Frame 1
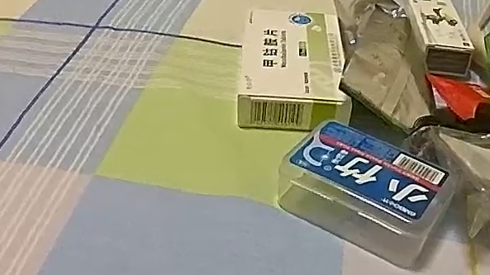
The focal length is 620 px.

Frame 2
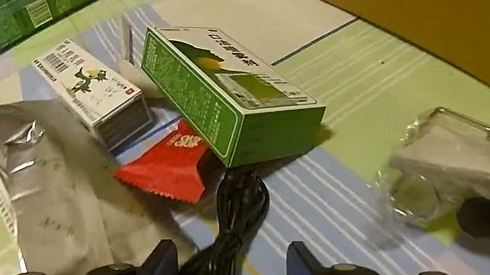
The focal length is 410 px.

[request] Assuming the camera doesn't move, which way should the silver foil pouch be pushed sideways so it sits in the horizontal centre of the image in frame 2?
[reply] Right
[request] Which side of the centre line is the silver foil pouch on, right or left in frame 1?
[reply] Right
